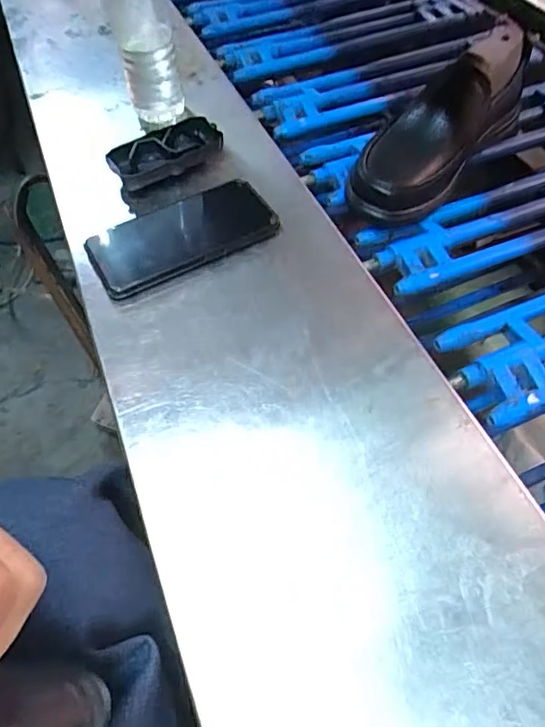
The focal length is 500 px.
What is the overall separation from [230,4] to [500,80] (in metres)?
0.519

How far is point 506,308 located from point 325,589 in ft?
0.975

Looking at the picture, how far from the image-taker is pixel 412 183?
0.480 meters

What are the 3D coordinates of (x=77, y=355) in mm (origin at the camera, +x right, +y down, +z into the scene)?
(-500, -20, 1285)

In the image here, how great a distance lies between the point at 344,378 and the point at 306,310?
2.84 inches

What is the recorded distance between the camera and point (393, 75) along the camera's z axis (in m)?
0.695

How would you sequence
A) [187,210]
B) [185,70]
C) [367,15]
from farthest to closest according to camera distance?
1. [367,15]
2. [185,70]
3. [187,210]

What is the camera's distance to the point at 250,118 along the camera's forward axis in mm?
588

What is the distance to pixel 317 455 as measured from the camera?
34.0 cm

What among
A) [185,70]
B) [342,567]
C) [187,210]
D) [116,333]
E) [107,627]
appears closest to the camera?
[107,627]

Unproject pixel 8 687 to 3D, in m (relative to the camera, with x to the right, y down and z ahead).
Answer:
(-0.094, 0.115, 0.179)

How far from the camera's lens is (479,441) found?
1.120 ft

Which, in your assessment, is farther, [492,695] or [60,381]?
[60,381]

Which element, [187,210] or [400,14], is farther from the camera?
[400,14]

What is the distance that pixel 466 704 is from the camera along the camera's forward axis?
0.260 meters

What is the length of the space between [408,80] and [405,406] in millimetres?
552

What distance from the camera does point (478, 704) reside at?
0.260 m

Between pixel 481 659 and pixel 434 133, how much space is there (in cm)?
45.5

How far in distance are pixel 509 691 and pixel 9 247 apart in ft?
5.404

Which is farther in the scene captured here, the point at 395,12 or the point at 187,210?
the point at 395,12

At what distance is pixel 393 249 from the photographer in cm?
48.5

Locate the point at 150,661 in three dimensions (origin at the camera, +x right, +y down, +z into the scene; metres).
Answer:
(-0.064, 0.157, 0.265)

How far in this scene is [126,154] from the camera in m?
0.496
